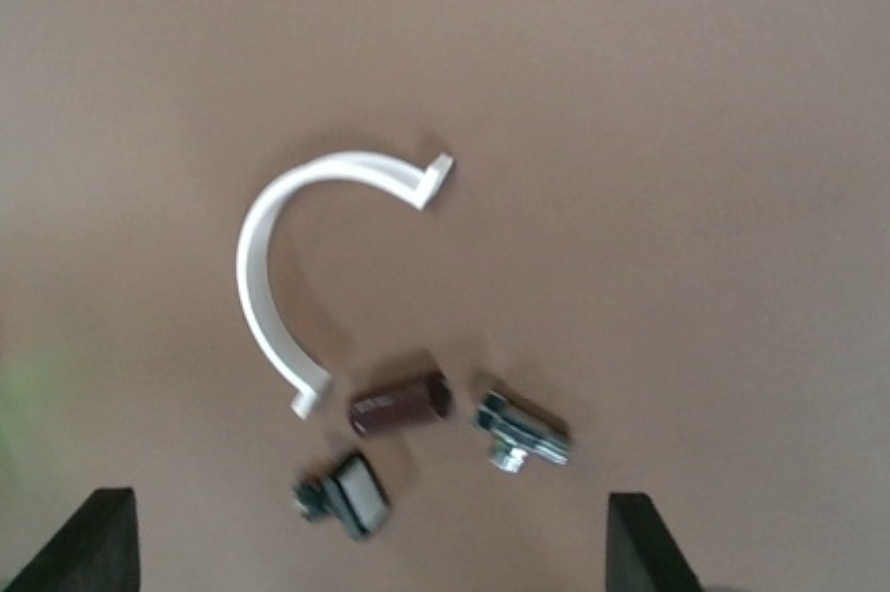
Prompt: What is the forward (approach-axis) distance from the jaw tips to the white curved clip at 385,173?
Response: Counting only the direction the gripper points, the white curved clip at 385,173 is ahead of the jaw tips by 0.292 metres.

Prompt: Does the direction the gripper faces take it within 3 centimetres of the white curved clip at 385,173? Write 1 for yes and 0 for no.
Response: 0

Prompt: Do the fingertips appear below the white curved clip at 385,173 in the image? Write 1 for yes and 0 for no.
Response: 1.

